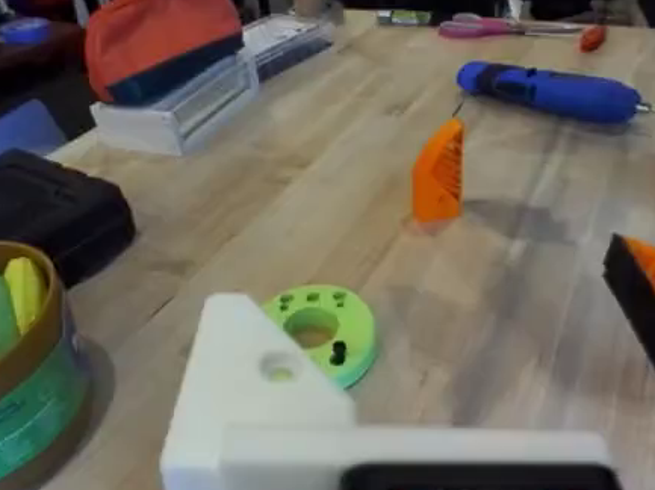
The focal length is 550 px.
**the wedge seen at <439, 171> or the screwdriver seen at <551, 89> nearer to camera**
The wedge.

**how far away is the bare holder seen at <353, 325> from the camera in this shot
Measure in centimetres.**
Approx. 37.1 centimetres.

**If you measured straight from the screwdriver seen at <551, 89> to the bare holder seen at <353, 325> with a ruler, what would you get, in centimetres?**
Approx. 38.5 centimetres.

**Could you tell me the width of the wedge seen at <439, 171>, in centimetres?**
Approx. 4.1 centimetres.

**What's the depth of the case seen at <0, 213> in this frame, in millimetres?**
Approx. 443 millimetres.

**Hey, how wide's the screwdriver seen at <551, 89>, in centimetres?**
Approx. 4.7 centimetres.

